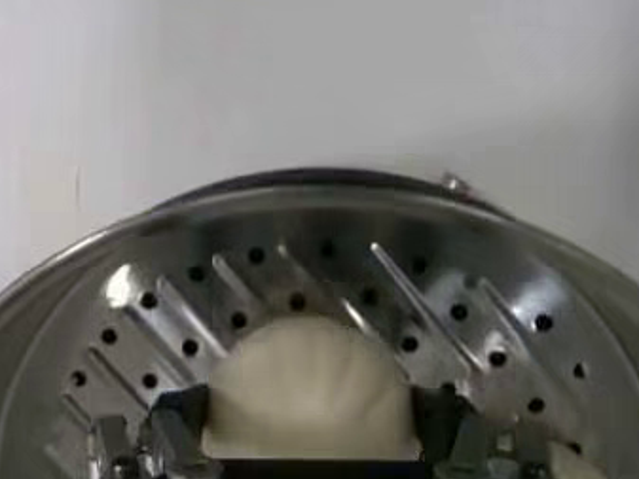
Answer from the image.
- Please compare pixel (76, 264) and pixel (99, 194) and say which is nearer to the camera.
- It looks like pixel (76, 264) is nearer.
- What's the depth to pixel (603, 135)?
- Looks like 15.0 in.
- Does the gap between the lens and pixel (165, 354) exceed 4.4 in? Yes or no?
- yes
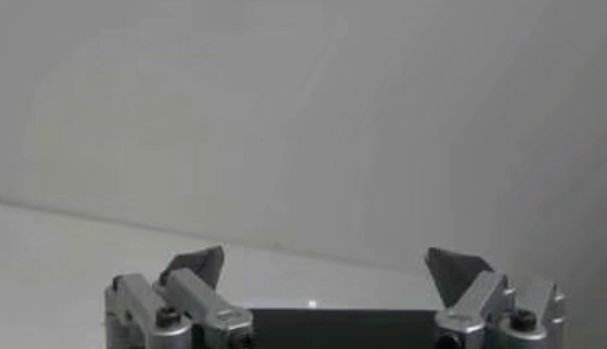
- Please compare pixel (98, 15) and pixel (87, 287) and say which is nearer to the camera.
- It looks like pixel (87, 287) is nearer.
- What's the depth to pixel (503, 164)?
- Looks like 22.5 in.
- Does the gap between the lens and pixel (424, 169) exceed 10 in? Yes or no?
- yes
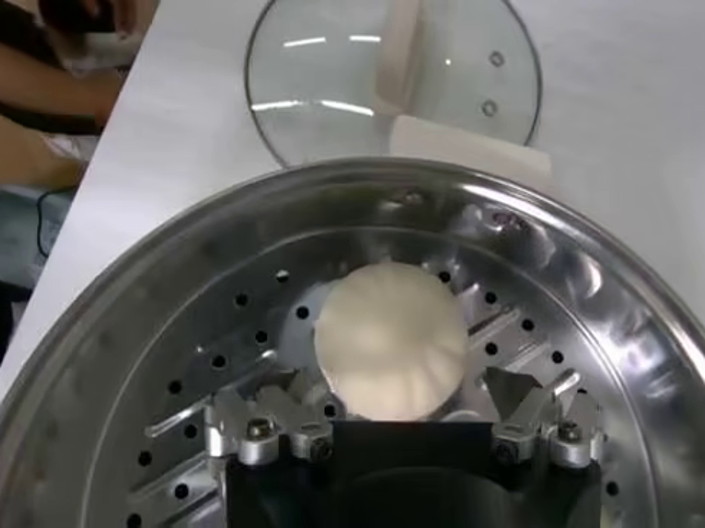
- Please compare pixel (540, 27) and pixel (177, 392) and say which is nearer to the camera.
- It looks like pixel (177, 392) is nearer.
- What's the depth to the steamed baozi at (388, 336)?
- Looks like 8.6 in.
- Does the gap between the lens and pixel (478, 225) exceed 5 in? Yes or no?
- yes
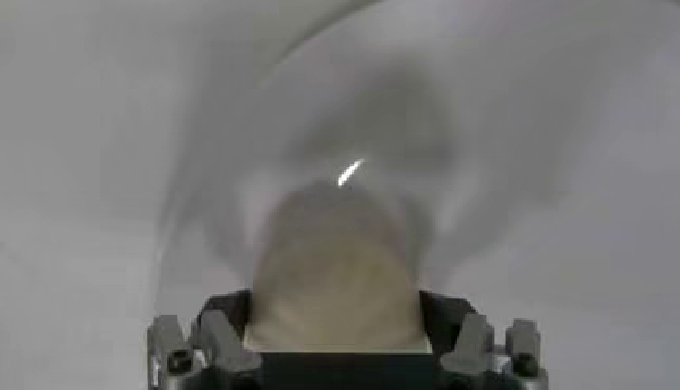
- What's the depth to the plate at (623, 204)?
- Looks like 9.7 in.
- Does the gap between the lens and pixel (277, 136) exceed 20 in? Yes or no?
- no
